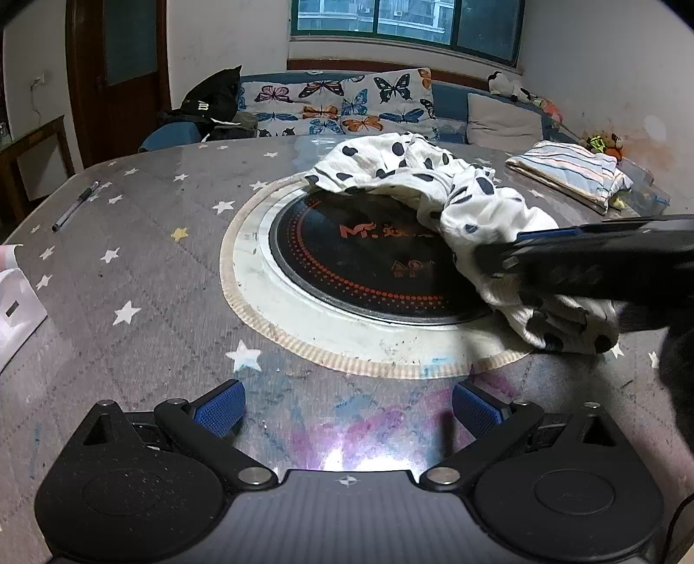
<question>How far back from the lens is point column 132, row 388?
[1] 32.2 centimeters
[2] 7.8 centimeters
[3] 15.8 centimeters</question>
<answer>3</answer>
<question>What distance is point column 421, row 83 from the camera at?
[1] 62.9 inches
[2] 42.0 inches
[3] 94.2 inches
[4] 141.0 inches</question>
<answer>1</answer>
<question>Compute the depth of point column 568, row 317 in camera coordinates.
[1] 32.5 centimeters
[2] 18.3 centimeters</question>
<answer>2</answer>
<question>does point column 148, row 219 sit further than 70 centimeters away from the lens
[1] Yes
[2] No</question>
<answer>2</answer>
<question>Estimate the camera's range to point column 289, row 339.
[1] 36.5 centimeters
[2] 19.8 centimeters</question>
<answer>2</answer>
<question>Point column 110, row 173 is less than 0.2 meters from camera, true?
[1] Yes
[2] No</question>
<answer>2</answer>
